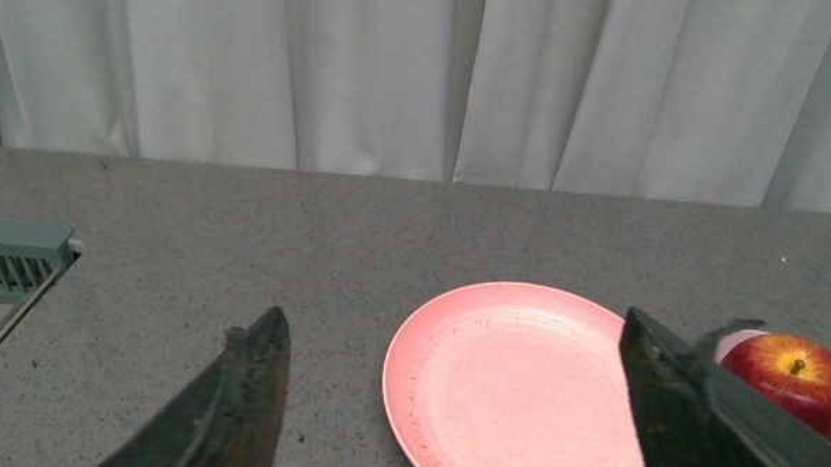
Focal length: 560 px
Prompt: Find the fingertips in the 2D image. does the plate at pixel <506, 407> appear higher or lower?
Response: lower

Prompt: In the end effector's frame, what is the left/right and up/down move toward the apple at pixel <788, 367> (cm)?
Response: 25.9 centimetres to the right, 21.0 centimetres down

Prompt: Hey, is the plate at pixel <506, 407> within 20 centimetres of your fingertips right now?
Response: no

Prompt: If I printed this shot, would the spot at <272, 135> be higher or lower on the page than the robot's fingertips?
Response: higher

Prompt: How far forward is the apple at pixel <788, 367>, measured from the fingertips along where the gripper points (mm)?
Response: ~200 millimetres

